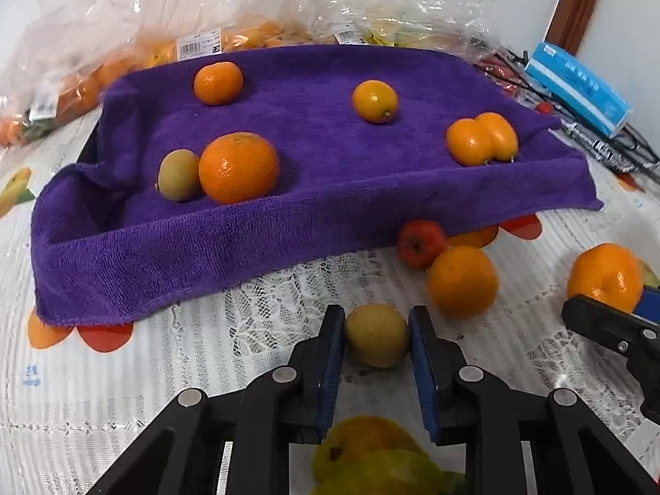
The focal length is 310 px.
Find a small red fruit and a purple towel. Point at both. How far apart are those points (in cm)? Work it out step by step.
Small red fruit: at (422, 238), depth ≈ 14.1 cm
Purple towel: at (118, 252), depth ≈ 9.0 cm
Gap across the image ≈ 11.9 cm
Depth gap = 14.1 - 9.0 = 5.1 cm
Distance = sqrt(gap across the image^2 + depth gap^2) = sqrt(11.9^2 + 5.1^2) = 12.9 cm
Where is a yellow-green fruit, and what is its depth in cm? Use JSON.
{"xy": [376, 333], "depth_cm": 10.5}
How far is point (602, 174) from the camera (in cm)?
26.2
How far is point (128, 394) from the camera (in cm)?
8.5
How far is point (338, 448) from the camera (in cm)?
9.4
